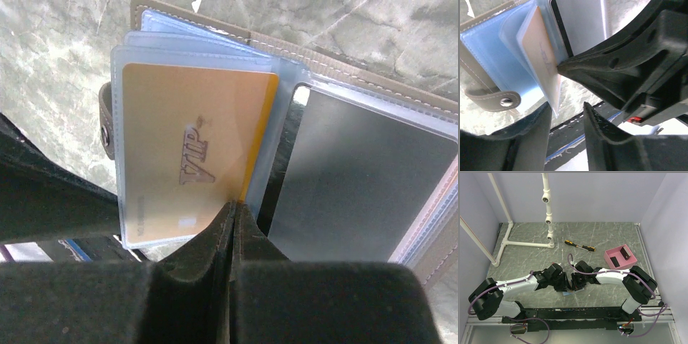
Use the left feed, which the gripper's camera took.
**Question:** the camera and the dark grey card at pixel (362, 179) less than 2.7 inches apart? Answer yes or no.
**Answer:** no

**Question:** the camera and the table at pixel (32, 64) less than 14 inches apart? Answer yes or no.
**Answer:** yes

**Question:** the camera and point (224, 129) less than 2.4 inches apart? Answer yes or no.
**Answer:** no

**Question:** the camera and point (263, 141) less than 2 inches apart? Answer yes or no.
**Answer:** no

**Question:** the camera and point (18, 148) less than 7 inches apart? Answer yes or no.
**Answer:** yes

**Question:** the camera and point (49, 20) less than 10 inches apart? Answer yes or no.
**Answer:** yes

